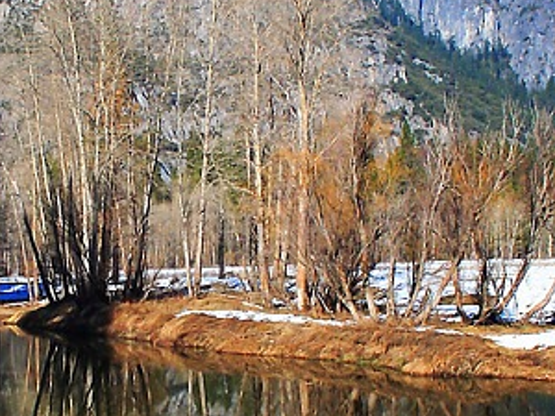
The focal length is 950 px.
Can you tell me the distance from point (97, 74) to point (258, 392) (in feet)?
62.6

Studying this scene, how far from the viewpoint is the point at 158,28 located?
1443 inches

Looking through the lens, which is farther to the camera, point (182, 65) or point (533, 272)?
point (533, 272)

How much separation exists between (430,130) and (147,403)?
13009mm

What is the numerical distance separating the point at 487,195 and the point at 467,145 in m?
1.63

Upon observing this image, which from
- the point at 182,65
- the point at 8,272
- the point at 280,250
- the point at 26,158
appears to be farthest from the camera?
the point at 8,272

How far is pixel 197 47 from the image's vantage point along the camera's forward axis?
115ft

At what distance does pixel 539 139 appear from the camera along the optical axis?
24.0 m

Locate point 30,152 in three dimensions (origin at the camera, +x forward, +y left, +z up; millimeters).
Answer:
(39835, 10519, 2392)

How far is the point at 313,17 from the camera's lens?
28.6 metres

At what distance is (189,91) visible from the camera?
3715cm

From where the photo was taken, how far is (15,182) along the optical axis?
4127cm

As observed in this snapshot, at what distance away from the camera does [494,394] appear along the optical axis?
59.5ft

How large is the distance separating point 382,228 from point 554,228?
14.6 ft

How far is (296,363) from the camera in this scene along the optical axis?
23.8 m

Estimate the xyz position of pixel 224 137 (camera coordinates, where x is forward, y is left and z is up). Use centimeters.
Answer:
(3642, 204, 266)

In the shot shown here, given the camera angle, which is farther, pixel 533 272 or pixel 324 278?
pixel 533 272

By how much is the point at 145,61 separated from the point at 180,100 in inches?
84.0

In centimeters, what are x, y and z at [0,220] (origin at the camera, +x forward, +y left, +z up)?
(5313, 1581, -71)

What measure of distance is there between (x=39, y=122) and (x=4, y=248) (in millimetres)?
27321

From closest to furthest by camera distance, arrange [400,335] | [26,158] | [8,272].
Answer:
[400,335], [26,158], [8,272]

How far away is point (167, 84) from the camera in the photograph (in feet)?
118
